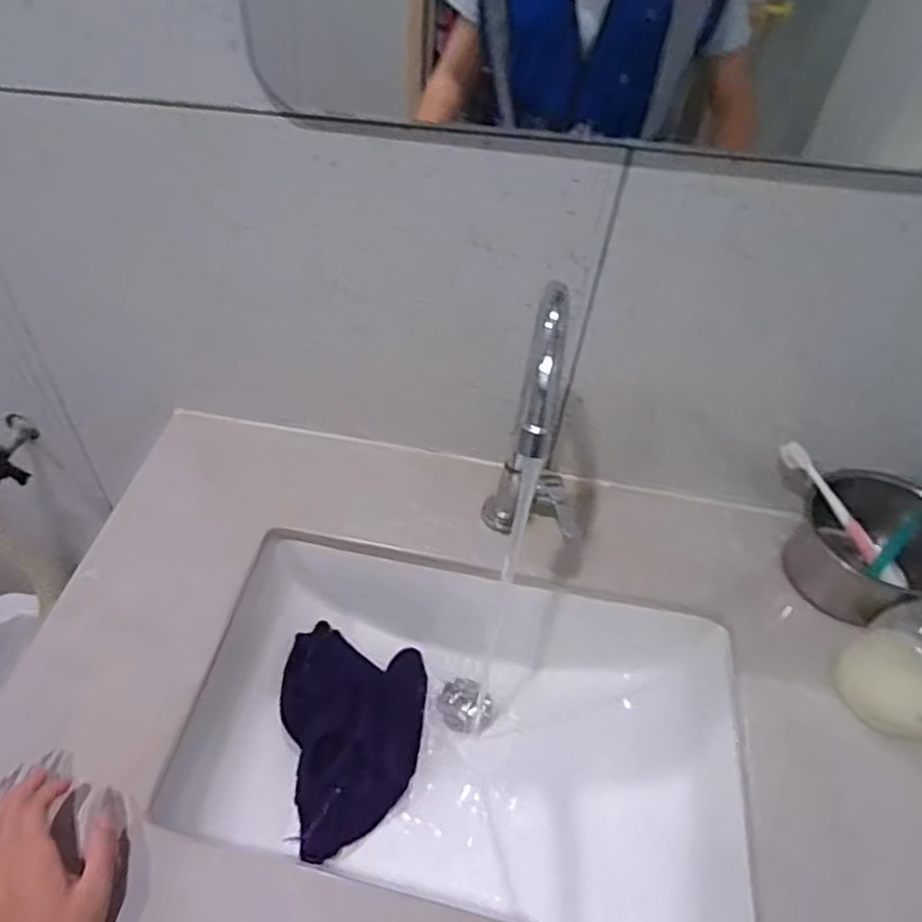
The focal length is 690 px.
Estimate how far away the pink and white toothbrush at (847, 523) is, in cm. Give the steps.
Opposite edges: (783, 444), (902, 587)
Physical span across the line of sight: about 17.7 cm
Span in pixels = sqrt((902 - 783)^2 + (587 - 444)^2) = 186 px
Distance from the camera = focal length * physical span / span in pixels = 690 * 17.7 / 186 = 65.7 cm
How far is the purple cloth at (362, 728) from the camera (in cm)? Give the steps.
Opposite edges: (334, 629), (305, 863)
Physical span across the line of sight: about 24.6 cm
Span in pixels = sqrt((334 - 305)^2 + (863 - 629)^2) = 236 px
Distance from the camera = focal length * physical span / span in pixels = 690 * 24.6 / 236 = 71.9 cm
